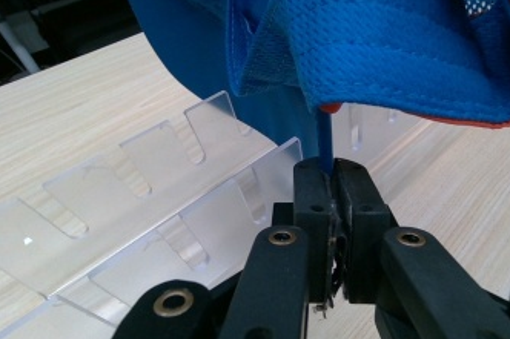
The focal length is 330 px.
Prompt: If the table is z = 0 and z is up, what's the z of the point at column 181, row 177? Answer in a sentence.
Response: It's 1.0 inches up.

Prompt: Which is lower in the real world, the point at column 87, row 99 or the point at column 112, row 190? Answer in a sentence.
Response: It's the point at column 87, row 99.

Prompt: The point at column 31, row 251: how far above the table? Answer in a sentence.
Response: Its height is 1.4 inches.

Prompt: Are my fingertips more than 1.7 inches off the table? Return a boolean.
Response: true

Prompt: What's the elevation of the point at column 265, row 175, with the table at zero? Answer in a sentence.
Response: Its height is 2.2 inches.

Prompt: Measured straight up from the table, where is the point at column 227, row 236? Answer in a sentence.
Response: Its height is 1.4 inches.

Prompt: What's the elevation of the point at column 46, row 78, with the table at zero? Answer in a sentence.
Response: It's 0.0 inches up.

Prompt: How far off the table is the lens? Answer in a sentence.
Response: The camera is at 6.9 inches.

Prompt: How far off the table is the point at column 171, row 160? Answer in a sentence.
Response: It's 1.7 inches up.

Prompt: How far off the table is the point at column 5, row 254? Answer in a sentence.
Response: Its height is 1.6 inches.

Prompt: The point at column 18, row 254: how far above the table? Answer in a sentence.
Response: Its height is 1.5 inches.

